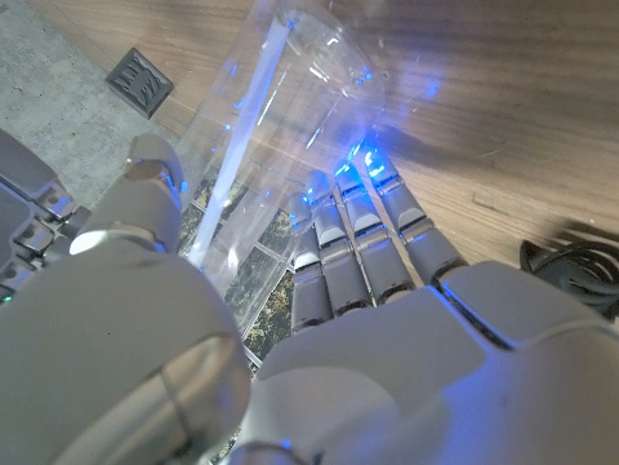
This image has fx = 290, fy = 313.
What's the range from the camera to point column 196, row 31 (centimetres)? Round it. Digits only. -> 23
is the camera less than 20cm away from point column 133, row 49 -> Nope.
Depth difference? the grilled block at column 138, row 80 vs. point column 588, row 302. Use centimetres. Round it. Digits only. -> 27
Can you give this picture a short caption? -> Grey robotic fingers lit by blue light reach around a clear container over a wood-grain surface.
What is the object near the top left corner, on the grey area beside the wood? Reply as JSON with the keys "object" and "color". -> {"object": "small square piece with a raised pattern", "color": "black"}
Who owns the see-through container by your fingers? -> I can't tell who owns it from this photo.
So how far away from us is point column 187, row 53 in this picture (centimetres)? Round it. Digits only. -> 28
